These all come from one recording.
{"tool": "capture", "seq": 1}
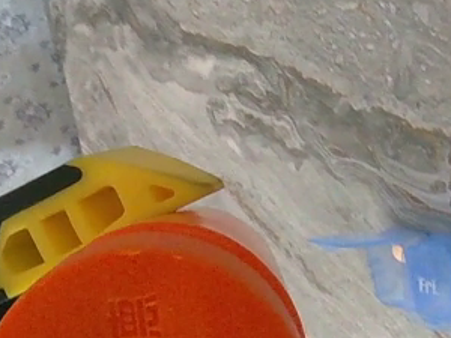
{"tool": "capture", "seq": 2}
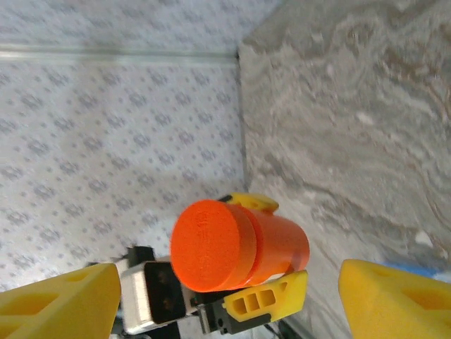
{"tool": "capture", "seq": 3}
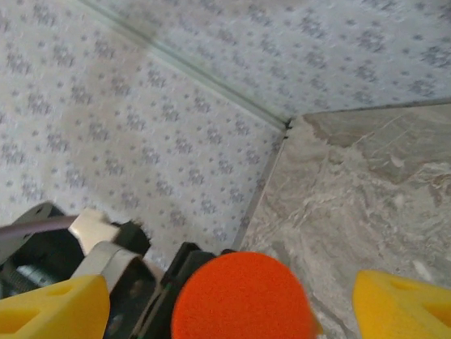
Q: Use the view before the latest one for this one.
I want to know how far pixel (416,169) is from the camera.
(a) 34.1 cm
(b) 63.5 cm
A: (a) 34.1 cm
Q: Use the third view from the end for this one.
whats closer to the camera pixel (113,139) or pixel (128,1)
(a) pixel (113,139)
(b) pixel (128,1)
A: (b) pixel (128,1)
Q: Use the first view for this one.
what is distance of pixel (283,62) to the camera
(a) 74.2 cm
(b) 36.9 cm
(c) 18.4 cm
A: (b) 36.9 cm
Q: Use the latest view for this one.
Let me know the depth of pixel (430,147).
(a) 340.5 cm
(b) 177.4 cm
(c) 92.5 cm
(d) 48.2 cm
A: (d) 48.2 cm
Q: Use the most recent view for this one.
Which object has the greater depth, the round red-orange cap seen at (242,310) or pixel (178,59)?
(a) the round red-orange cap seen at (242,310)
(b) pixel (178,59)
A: (b) pixel (178,59)
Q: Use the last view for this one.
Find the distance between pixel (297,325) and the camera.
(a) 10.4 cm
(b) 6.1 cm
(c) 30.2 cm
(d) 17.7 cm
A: (a) 10.4 cm
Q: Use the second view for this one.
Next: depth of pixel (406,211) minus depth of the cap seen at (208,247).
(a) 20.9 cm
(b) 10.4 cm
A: (a) 20.9 cm
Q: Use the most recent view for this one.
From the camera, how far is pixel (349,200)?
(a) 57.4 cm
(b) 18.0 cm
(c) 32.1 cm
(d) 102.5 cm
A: (a) 57.4 cm
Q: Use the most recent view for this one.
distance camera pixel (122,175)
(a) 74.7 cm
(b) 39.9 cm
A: (a) 74.7 cm
